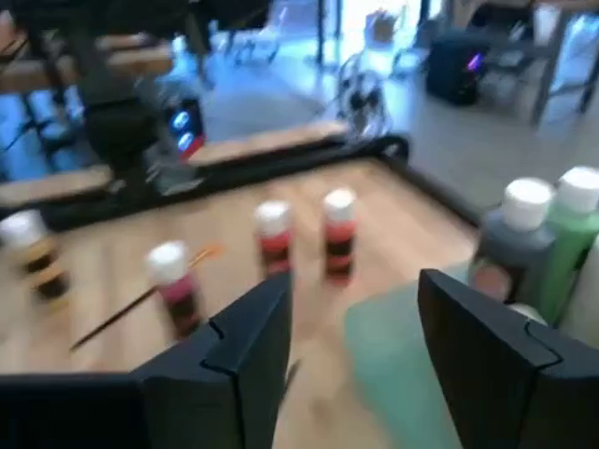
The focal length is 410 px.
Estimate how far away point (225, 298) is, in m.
0.415
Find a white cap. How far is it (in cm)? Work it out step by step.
Position in the image: (529, 192)
Opposite edges: (519, 229), (532, 178)
Size in the image = √((532 − 519)² + (229 − 178)²) = 53 px
Real size ≈ 3.6 cm
Depth = focal length × real size / size in the image = 410 × 3.6 / 53 = 27.8 cm
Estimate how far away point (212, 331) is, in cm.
7.0
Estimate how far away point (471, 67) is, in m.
3.178
